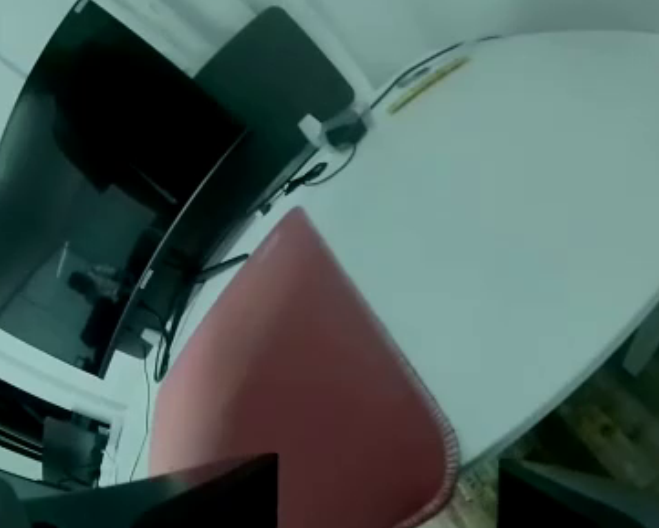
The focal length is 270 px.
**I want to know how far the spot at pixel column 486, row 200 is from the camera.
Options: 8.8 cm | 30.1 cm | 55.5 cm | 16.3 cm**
16.3 cm

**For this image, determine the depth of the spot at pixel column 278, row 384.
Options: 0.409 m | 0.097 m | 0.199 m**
0.199 m

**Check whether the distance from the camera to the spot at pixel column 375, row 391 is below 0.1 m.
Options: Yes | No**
No

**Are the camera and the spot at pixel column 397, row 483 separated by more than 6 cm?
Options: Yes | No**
Yes

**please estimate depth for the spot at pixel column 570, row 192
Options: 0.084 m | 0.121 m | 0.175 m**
0.121 m

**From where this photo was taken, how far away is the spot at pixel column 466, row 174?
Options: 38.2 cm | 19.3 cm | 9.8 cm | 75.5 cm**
19.3 cm

